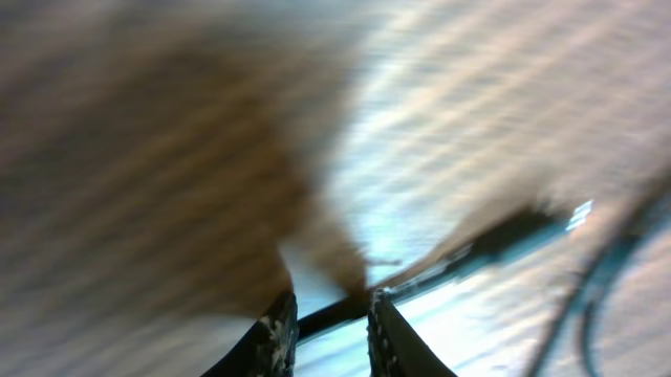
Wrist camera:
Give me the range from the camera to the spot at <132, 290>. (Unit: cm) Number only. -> 8.5
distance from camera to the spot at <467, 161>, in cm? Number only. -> 9.3
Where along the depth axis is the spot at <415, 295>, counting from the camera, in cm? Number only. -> 10.6
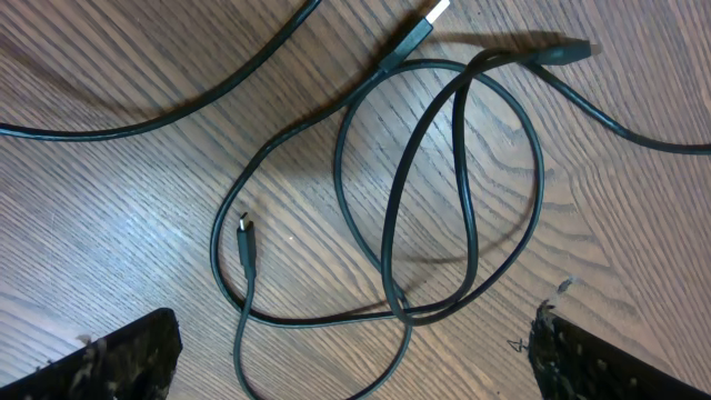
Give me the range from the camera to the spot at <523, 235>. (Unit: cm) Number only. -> 23.0
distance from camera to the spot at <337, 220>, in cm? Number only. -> 21.1
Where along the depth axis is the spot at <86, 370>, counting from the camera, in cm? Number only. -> 6.4
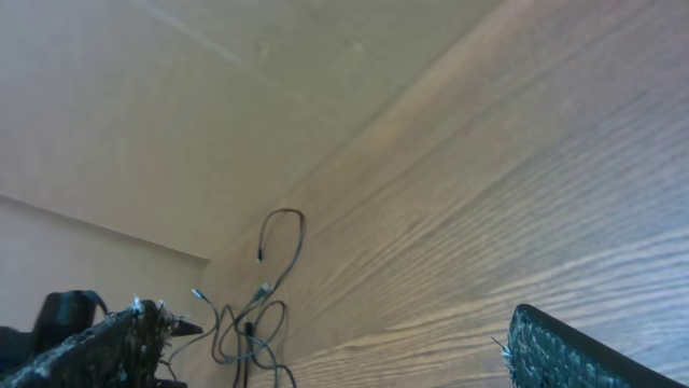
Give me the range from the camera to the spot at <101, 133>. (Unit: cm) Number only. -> 67.9
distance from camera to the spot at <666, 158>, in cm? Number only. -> 27.4
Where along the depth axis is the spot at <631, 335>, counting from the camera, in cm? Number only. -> 25.3
